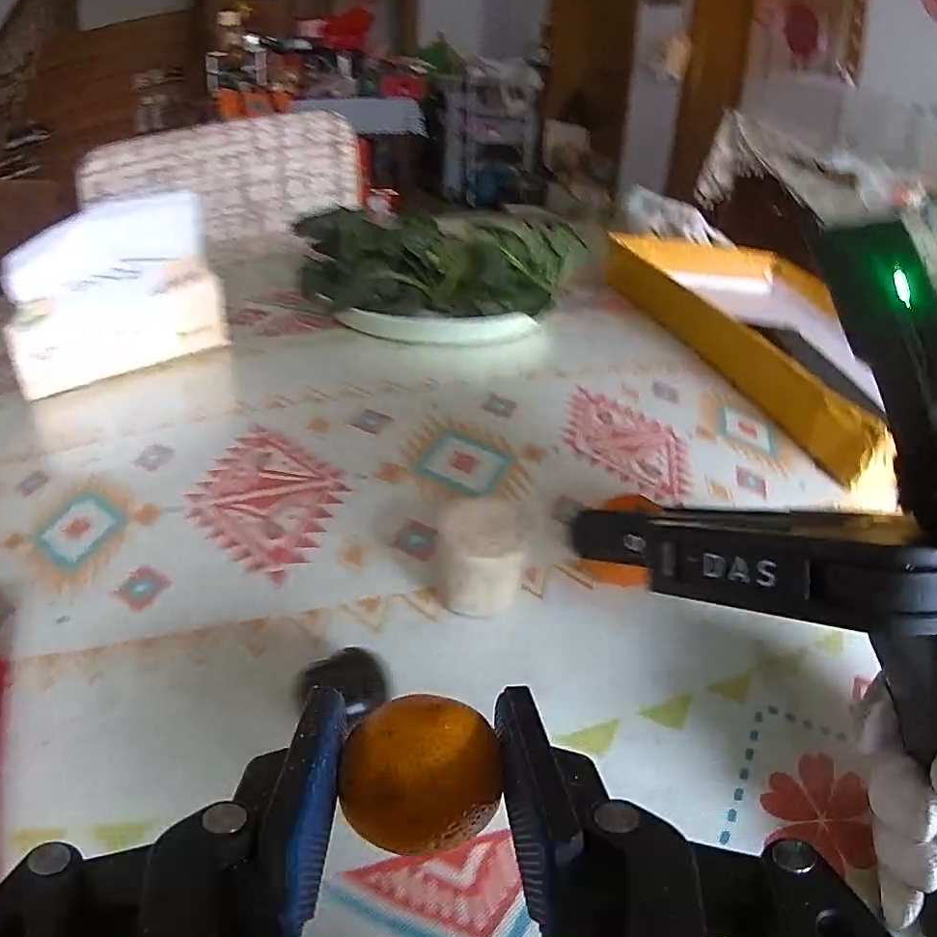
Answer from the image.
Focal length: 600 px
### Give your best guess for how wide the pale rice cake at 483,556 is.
0.032 m

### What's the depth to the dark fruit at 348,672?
0.177 m

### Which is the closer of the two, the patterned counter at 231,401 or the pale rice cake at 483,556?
the pale rice cake

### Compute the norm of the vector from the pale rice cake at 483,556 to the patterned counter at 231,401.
0.197 m

